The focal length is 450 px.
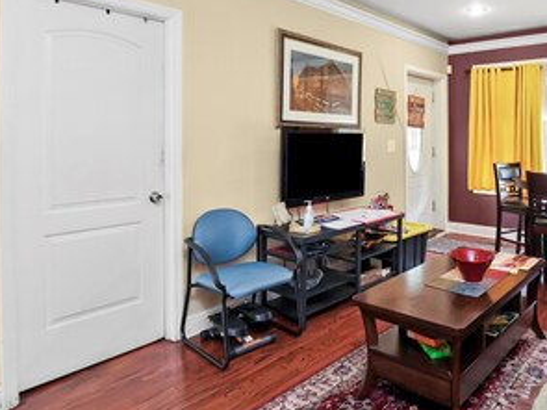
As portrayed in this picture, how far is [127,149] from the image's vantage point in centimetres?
290

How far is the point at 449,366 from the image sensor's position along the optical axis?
6.51 feet

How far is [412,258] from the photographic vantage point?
156 inches

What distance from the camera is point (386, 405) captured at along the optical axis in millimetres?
2192

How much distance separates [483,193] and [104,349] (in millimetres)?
4178

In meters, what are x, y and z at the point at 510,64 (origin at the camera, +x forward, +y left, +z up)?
(4.60, -2.76, 1.63)

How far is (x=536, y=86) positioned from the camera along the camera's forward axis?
442 cm

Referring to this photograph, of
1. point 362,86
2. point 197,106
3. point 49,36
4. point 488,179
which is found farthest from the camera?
point 488,179

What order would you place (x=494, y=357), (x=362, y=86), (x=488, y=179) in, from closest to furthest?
(x=494, y=357) < (x=362, y=86) < (x=488, y=179)

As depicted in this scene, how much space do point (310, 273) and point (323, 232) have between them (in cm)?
38

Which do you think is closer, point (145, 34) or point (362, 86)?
point (145, 34)

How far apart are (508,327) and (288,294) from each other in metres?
1.48

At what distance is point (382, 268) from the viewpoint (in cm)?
393

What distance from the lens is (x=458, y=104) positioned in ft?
17.1

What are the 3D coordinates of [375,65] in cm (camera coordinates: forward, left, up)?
(424, -102, 139)

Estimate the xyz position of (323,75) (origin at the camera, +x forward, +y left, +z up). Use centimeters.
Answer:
(373, -45, 111)

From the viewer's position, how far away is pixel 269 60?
11.1ft

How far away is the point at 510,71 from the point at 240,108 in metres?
3.36

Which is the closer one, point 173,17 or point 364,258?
point 173,17

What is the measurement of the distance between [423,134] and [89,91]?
379cm

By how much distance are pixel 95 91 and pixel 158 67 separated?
387 millimetres

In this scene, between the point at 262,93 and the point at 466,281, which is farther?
the point at 262,93

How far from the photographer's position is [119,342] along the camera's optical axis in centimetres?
306
